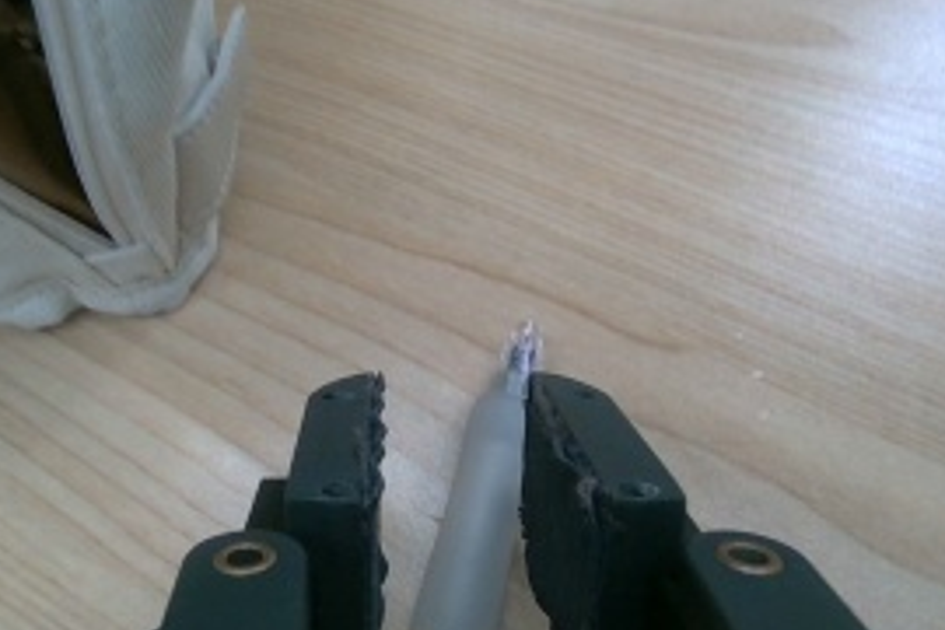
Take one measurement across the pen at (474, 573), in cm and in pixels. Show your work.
Real size ≈ 1.1 cm
Edges: (429, 561), (506, 583)
Size in the image = √((506 - 429)² + (583 - 561)²) = 80 px
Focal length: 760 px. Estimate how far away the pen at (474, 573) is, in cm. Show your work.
Depth = focal length · real size / size in the image = 760 · 1.1 / 80 = 10.5 cm
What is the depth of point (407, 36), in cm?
17.4
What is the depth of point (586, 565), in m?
0.074
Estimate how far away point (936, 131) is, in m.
0.153
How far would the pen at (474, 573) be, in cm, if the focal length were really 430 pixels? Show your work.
Depth = focal length · real size / size in the image = 430 · 1.1 / 80 = 5.9 cm
